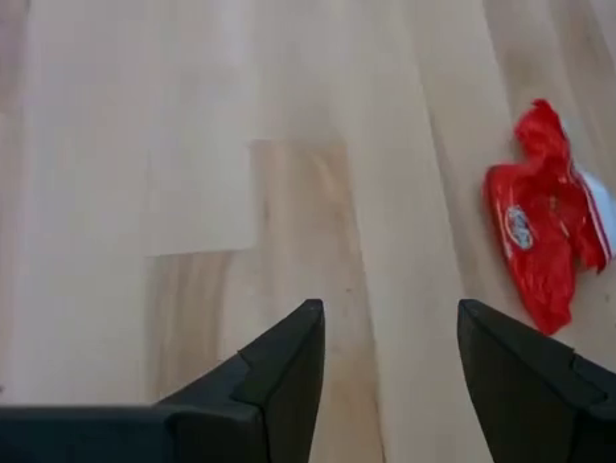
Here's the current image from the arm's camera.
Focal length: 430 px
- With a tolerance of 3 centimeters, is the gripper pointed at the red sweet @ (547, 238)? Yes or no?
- no
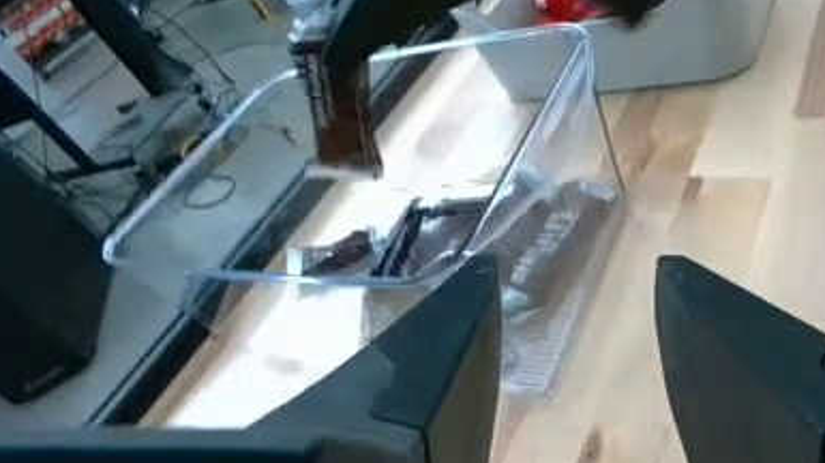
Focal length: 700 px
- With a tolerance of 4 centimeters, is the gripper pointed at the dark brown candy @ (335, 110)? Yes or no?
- no
